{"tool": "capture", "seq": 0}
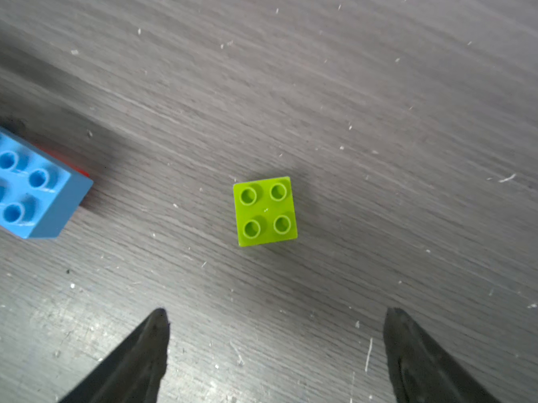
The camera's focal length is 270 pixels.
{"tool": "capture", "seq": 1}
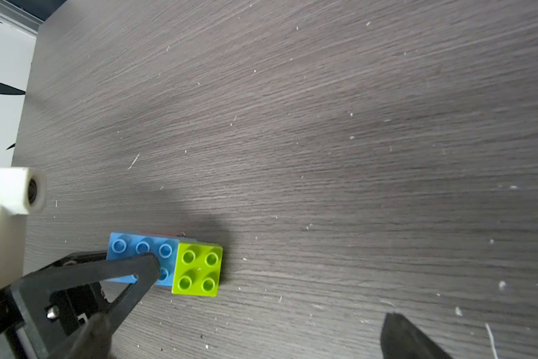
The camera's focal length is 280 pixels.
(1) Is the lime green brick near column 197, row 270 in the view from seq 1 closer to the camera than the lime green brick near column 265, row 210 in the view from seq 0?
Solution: no
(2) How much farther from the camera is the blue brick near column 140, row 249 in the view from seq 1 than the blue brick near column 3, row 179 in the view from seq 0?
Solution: 7.7 cm
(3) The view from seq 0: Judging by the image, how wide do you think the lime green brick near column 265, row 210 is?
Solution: 3.0 cm
